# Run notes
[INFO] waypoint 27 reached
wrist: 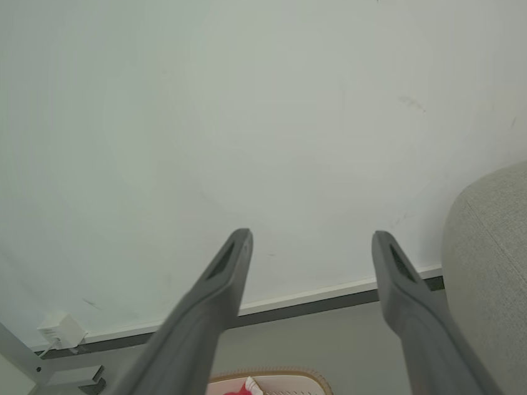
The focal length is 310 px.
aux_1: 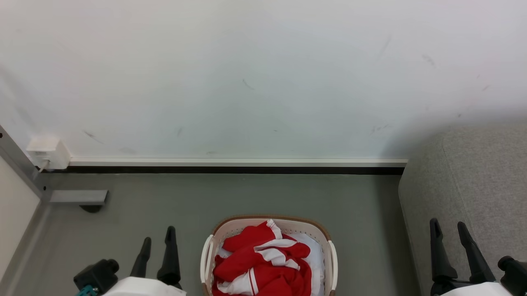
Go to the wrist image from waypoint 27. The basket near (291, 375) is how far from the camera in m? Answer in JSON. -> {"result_m": 0.465}
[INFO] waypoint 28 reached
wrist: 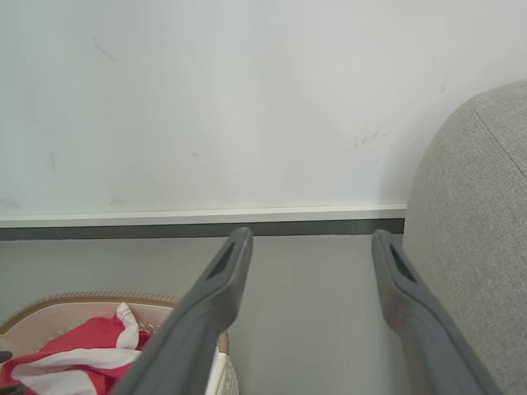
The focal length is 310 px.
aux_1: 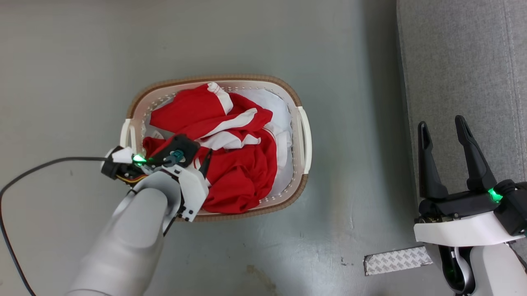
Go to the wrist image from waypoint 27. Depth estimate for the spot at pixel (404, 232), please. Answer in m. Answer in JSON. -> {"result_m": 0.599}
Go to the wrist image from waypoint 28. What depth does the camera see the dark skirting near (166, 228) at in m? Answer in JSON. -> {"result_m": 0.682}
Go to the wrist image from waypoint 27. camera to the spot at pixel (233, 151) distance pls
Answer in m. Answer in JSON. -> {"result_m": 0.600}
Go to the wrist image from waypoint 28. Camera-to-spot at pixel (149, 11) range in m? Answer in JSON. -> {"result_m": 0.425}
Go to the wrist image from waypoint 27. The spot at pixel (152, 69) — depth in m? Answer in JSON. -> {"result_m": 0.564}
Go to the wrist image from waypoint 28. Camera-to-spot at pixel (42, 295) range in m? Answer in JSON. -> {"result_m": 0.637}
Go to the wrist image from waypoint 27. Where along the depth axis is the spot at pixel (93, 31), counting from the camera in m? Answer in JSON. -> {"result_m": 0.555}
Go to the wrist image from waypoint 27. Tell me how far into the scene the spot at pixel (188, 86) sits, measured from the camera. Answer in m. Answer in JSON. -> {"result_m": 0.563}
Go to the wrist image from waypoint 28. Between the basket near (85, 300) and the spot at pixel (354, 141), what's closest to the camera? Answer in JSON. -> {"result": "basket near (85, 300)"}
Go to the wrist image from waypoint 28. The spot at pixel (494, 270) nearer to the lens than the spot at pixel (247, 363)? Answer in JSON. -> {"result": true}
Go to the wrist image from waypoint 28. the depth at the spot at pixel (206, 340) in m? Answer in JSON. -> {"result_m": 0.073}
